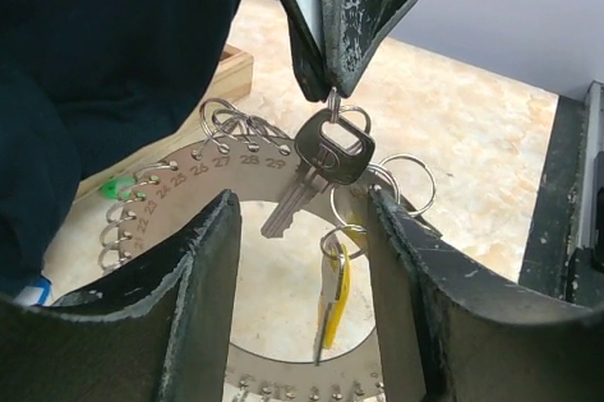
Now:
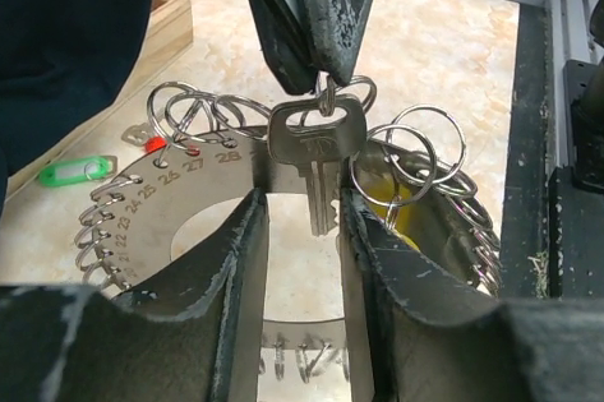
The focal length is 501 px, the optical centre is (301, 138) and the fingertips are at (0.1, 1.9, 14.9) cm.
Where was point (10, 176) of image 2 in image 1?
[82, 180]
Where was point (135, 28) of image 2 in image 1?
[205, 68]
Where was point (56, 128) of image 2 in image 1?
[125, 146]
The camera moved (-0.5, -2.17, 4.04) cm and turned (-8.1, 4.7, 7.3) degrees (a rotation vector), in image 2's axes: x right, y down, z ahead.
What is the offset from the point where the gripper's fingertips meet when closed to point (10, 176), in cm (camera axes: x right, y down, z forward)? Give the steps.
In image 1: (82, 180)
Lens distortion: small
With the camera's turn undone = (82, 180) rotated by (8.1, -4.7, -7.3) degrees = (36, 141)
Shift in y = 141 - 176 = -35 px
Pixels from centre = 141 - 138 = 3 px
Depth = (focal length * move down - pixels from centre * move ahead) / shift = (501 * (-2.17) - 3 * 4.04) / (-35) = (-1087.17 - 12.12) / (-35) = -1099.29 / (-35) = 31.4 cm
Right of the camera ~ -18.4 cm
Down from the camera ~ 2.4 cm
Offset = (right, down, depth) - fingertips = (-18.4, 2.4, 31.4) - (0.1, 1.9, 14.9) = (-18.5, 0.5, 16.5) cm
Would closing now pinch that exact spot? no
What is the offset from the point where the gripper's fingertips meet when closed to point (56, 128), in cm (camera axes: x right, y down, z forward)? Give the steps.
In image 1: (125, 146)
Lens distortion: small
With the camera's turn undone = (125, 146) rotated by (8.1, -4.7, -7.3) degrees = (74, 100)
Shift in y = 100 - 128 = -28 px
Pixels from centre = 100 - 138 = -38 px
Depth = (focal length * move down - pixels from centre * move ahead) / shift = (501 * (-2.17) - (-38) * 4.04) / (-28) = (-1087.17 - (-153.52)) / (-28) = -933.65 / (-28) = 33.3 cm
Right of the camera ~ -16.5 cm
Down from the camera ~ -0.7 cm
Offset = (right, down, depth) - fingertips = (-16.5, -0.7, 33.3) - (0.1, 1.9, 14.9) = (-16.6, -2.6, 18.4) cm
Would closing now pinch that exact spot? no
